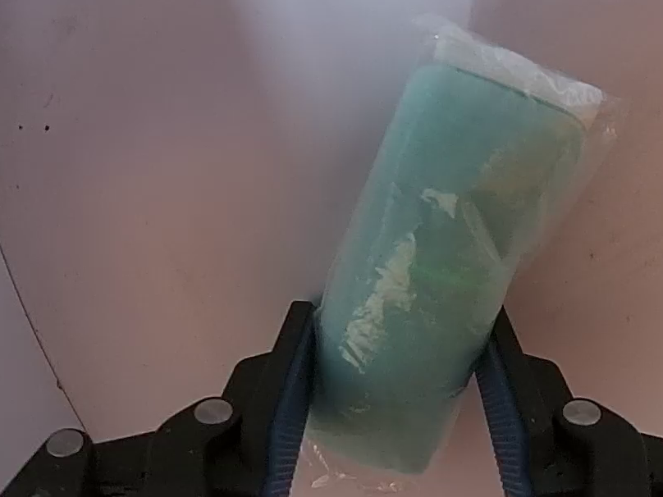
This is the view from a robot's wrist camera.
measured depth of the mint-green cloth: 10 centimeters
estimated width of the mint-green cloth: 3 centimeters
